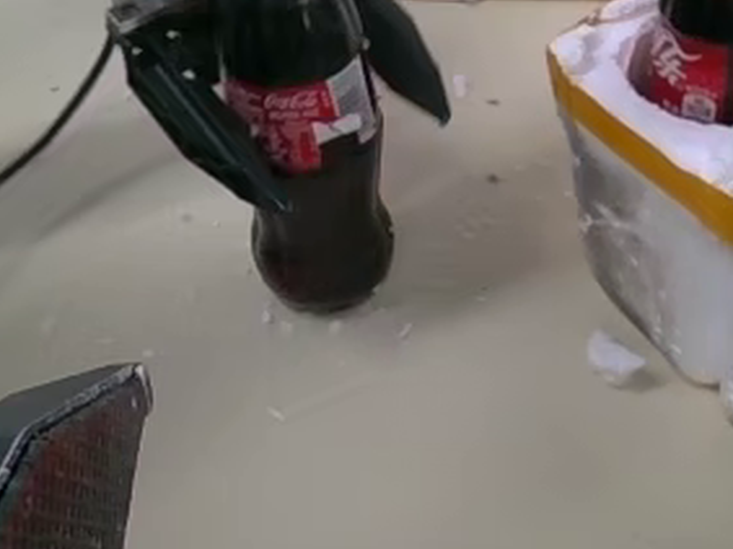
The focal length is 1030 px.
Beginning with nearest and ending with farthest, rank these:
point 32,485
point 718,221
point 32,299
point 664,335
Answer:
1. point 32,485
2. point 718,221
3. point 664,335
4. point 32,299

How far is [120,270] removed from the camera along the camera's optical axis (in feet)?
1.461

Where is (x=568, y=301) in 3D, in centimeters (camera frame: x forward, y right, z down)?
(39.3, 7.7, 1.1)

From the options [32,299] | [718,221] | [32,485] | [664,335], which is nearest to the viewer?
[32,485]

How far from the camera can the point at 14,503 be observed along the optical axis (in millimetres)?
70

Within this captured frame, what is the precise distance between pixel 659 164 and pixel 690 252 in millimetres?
29

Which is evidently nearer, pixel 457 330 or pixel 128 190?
pixel 457 330

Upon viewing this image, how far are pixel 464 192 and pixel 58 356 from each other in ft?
0.605

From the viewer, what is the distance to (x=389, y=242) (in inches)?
16.26

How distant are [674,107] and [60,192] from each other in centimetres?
29.8

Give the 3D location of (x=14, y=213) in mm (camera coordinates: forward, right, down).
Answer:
(482, -166, -29)

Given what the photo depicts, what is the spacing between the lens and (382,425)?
1.203 ft

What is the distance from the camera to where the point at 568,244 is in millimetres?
415

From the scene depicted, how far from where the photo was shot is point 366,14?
379 mm

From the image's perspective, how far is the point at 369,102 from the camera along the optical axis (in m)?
0.357

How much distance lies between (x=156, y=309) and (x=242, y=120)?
0.117 metres

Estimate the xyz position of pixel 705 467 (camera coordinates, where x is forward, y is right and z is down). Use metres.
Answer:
(0.333, 0.111, 0.063)

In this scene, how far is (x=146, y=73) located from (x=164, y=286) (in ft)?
0.417

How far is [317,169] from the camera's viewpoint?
0.355 meters

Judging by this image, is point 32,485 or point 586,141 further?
point 586,141

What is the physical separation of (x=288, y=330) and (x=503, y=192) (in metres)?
0.112

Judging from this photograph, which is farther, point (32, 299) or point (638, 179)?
point (32, 299)

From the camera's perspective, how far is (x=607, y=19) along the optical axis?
336 millimetres
